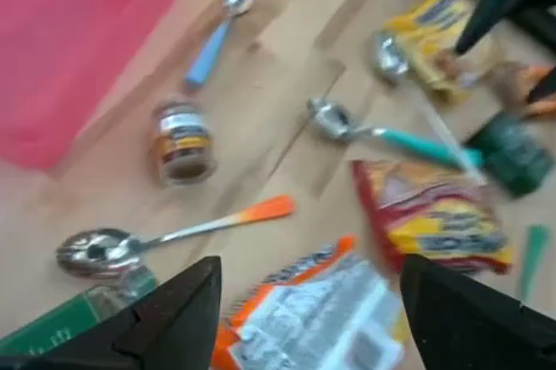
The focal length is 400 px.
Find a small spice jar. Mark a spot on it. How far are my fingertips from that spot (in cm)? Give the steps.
Where the fingertips would meet: pixel (313, 271), depth ≈ 11.0 cm
Small spice jar: pixel (181, 149), depth ≈ 27.0 cm
Forward = object depth − fingertip depth = 27.0 − 11.0 = 16.0 cm
Right of the fingertips ≈ -7.4 cm
Down from the fingertips ≈ -5.4 cm
Distance = √(forward² + right² + down²) = √(16.0² + (-7.4)² + (-5.4)²) = 18.4 cm
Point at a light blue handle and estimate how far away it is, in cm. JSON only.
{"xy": [201, 69], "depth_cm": 33.4}
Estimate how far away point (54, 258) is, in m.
0.253
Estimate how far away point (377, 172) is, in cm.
34.7
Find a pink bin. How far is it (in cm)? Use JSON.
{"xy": [9, 48], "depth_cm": 30.0}
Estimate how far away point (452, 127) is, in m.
0.430
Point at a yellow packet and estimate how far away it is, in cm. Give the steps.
Position in the image: (427, 27)
Edge pixels: (418, 6), (474, 81)
Size in the image = √((474 − 418)² + (81 − 6)²) = 94 px
Physical size ≈ 10.6 cm
Distance from the camera = focal length × physical size ÷ size in the image = 400 × 10.6 ÷ 94 = 45.1 cm
